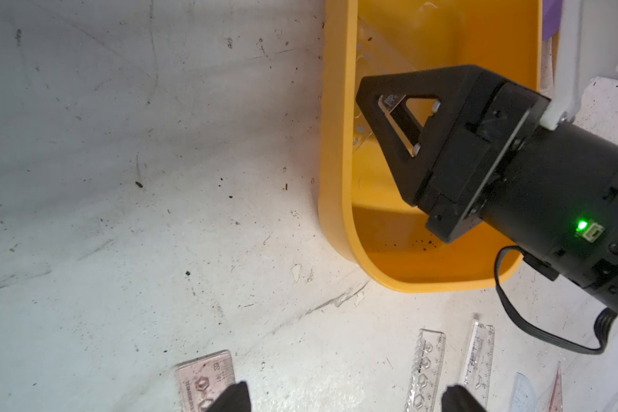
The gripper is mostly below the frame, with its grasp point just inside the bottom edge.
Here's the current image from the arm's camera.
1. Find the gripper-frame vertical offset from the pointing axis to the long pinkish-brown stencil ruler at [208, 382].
Down: 7.0 centimeters.
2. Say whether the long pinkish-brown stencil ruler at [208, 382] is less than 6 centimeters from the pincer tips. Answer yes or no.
No.
